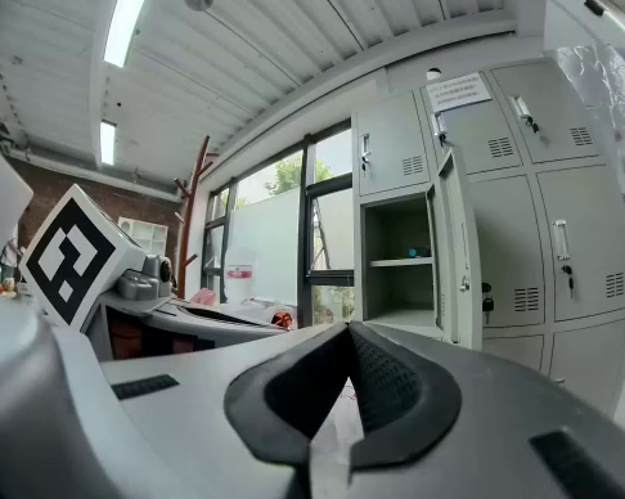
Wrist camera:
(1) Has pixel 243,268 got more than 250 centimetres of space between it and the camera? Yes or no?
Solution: no
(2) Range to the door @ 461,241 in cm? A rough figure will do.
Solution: I'd estimate 32 centimetres.
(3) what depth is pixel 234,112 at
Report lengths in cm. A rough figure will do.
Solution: Around 196 centimetres.
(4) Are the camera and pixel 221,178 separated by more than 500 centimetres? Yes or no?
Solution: no
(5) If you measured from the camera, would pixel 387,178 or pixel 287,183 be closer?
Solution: Pixel 387,178, by the look of it.
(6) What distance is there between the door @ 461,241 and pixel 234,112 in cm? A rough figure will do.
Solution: Somewhere around 262 centimetres.
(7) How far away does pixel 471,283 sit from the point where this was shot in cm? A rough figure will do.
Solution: Pixel 471,283 sits about 26 centimetres away.
